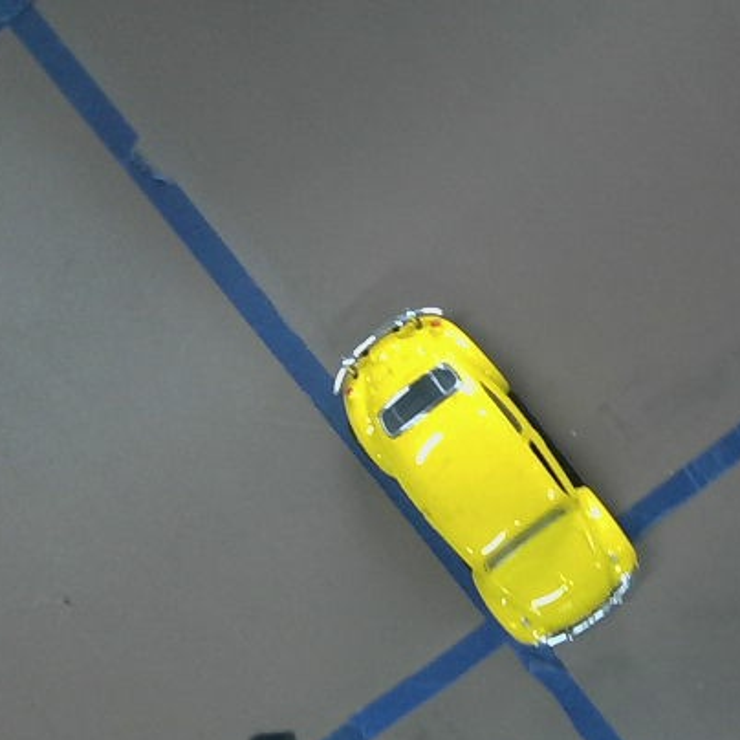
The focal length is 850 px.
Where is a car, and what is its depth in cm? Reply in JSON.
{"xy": [435, 413], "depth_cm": 24.2}
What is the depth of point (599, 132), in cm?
26.4
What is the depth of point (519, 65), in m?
0.261
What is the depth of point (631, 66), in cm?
26.2
